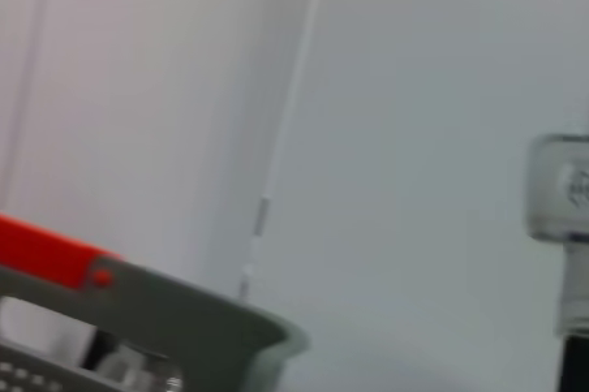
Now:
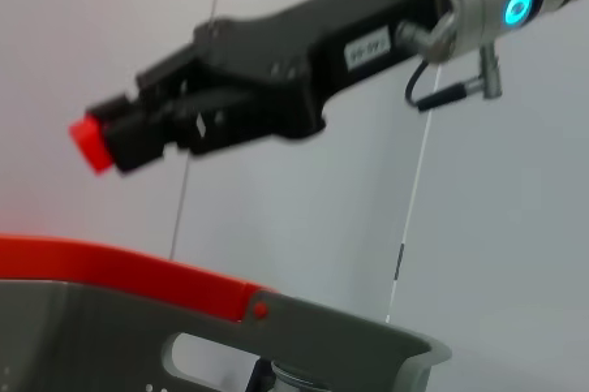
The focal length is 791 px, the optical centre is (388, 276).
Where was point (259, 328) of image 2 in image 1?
[101, 298]
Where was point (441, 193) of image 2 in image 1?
[308, 146]
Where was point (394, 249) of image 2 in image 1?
[255, 201]
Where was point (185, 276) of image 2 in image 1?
[16, 234]
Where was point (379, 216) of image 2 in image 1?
[242, 166]
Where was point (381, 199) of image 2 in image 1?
[244, 149]
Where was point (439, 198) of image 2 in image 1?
[306, 151]
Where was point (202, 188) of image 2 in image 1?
[41, 128]
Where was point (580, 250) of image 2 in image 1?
[443, 216]
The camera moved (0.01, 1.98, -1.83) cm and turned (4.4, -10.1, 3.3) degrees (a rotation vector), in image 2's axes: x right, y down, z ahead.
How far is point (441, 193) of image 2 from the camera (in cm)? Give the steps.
Same point in image 1: (308, 146)
Lens distortion: small
With the camera's turn undone = (308, 146) rotated by (-4.4, 10.1, -3.3) degrees = (442, 209)
Parallax in y = 209 − 193 = 16 px
Pixels from centre = 209 − 276 = -67 px
Depth = (focal length × move down − pixels from centre × move ahead) / parallax = (791 × 1.98 − (-67) × (-1.83)) / 16 = (1566.18 − 122.61) / 16 = 1443.57 / 16 = 90.2 cm
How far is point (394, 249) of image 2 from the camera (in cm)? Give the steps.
Same point in image 1: (255, 201)
Lens distortion: small
With the camera's turn undone = (255, 201) rotated by (-4.4, 10.1, -3.3) degrees = (394, 266)
Parallax in y = 266 − 249 = 17 px
Pixels from centre = 266 − 276 = -10 px
Depth = (focal length × move down − pixels from centre × move ahead) / parallax = (791 × 1.98 − (-10) × (-1.83)) / 17 = (1566.18 − 18.3) / 17 = 1547.88 / 17 = 91.1 cm
